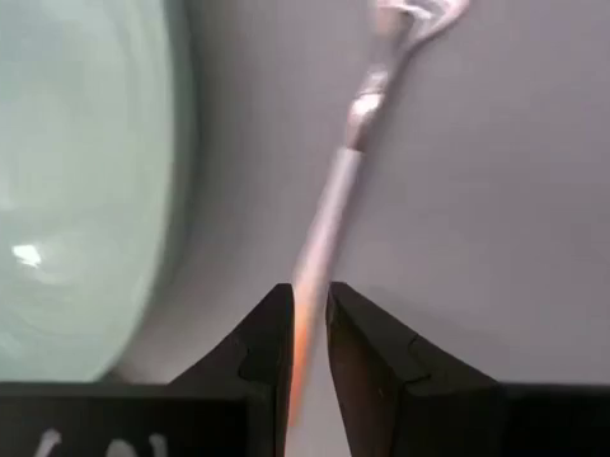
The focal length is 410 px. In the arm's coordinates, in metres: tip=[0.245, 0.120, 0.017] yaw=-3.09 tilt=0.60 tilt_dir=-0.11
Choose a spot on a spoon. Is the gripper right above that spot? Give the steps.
Spoon: at (411, 19)
Going straight down, the gripper lands at: (350, 273)
Gap right in the picture ≈ 0.012 m
Gap up in the picture ≈ 0.071 m
Picture right, in the arm's axes = (cos(yaw), sin(yaw)) = (cos(-3.09), sin(-3.09)) = (-0.999, -0.052)
Picture up, in the arm's axes = (-sin(yaw), cos(yaw)) = (0.052, -0.999)
Move = gap right × picture right + gap up × picture up = 0.012 × (-0.999, -0.052) + 0.071 × (0.052, -0.999) = (-0.008, -0.072) m
Target = tip + move = (0.245, 0.120) + (-0.008, -0.072) = (0.237, 0.048) m
Length of the move = √((-0.008)² + (-0.072)²) = 0.072 m
Lined up (within 0.02 m)? 0.072 ≥ 0.02, so no
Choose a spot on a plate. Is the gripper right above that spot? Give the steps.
Plate: at (27, 105)
Going straight down, the gripper lands at: (350, 273)
Gap right in the picture ≈ -0.151 m
Gap up in the picture ≈ 0.053 m
Picture right, in the arm's axes = (cos(yaw), sin(yaw)) = (cos(-3.09), sin(-3.09)) = (-0.999, -0.052)
Picture up, in the arm's axes = (-sin(yaw), cos(yaw)) = (0.052, -0.999)
Move = gap right × picture right + gap up × picture up = -0.151 × (-0.999, -0.052) + 0.053 × (0.052, -0.999) = (0.154, -0.045) m
Target = tip + move = (0.245, 0.120) + (0.154, -0.045) = (0.399, 0.075) m
Length of the move = √(0.154² + (-0.045)²) = 0.160 m
Lined up (within 0.02 m)? 0.160 ≥ 0.02, so no
